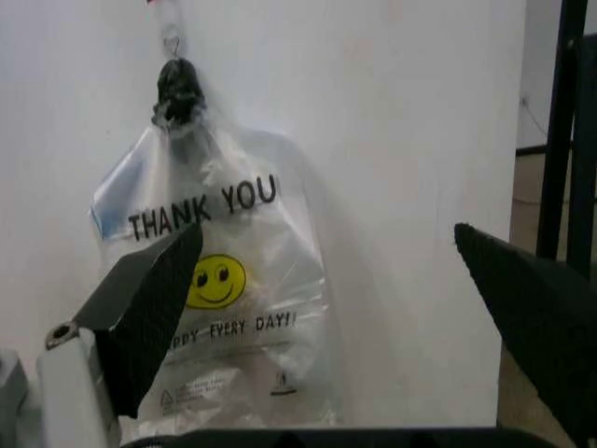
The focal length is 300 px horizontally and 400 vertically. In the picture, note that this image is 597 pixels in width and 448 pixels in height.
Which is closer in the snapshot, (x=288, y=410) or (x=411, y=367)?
(x=288, y=410)

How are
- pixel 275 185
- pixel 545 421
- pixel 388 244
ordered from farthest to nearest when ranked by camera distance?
pixel 545 421 > pixel 388 244 > pixel 275 185

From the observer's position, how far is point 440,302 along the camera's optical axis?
20.58 inches

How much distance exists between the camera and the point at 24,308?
54.8 cm

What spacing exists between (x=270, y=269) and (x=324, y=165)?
0.495 ft

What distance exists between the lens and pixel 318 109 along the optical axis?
1.501ft

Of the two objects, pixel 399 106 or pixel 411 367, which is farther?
pixel 411 367

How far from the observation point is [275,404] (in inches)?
17.15

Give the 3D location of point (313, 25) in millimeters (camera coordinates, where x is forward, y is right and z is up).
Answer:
(433, 29, 217)

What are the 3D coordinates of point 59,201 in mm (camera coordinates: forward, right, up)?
(502, -392, 32)

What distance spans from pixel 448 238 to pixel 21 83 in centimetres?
69.9

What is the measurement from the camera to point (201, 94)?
1.437 feet

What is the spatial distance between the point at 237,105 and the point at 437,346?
46.5 centimetres

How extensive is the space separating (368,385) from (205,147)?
42.8 cm

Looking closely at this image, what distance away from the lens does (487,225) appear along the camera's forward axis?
1.606 ft

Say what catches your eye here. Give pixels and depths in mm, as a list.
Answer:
- bag (233, 280): 445 mm

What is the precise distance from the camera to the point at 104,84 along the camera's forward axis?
1.507 ft

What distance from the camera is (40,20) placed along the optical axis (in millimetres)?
443
